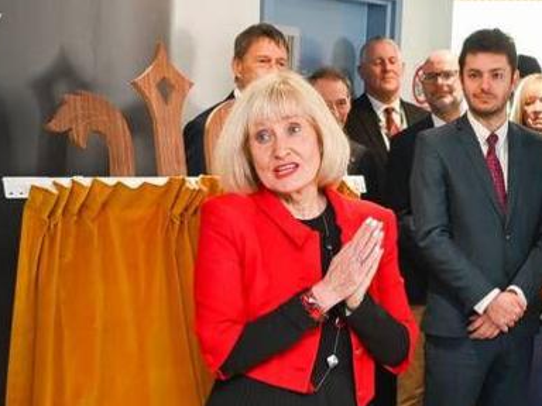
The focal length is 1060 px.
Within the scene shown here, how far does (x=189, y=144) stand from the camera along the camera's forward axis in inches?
155

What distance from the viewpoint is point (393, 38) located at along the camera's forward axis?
6.32 metres

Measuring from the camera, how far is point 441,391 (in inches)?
129

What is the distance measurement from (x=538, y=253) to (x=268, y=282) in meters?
1.30

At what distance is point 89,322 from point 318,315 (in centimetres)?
50

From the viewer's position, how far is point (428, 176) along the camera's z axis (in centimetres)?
327

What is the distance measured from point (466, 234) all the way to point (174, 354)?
1186 mm

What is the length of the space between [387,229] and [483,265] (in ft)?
2.90

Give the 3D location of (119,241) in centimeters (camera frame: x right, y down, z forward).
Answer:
(-33, 8, 234)

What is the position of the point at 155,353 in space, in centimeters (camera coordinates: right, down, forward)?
(-26, 34, 242)

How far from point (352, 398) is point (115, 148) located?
77cm

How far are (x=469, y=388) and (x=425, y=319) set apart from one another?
0.82ft

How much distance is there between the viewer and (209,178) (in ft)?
8.10

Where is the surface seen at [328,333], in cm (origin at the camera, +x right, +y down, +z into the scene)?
(13, 29, 232)

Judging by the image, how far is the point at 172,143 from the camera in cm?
246

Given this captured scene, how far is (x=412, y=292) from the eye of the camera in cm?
386

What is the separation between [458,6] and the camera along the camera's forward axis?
10232 mm

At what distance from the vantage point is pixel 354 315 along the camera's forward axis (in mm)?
2329
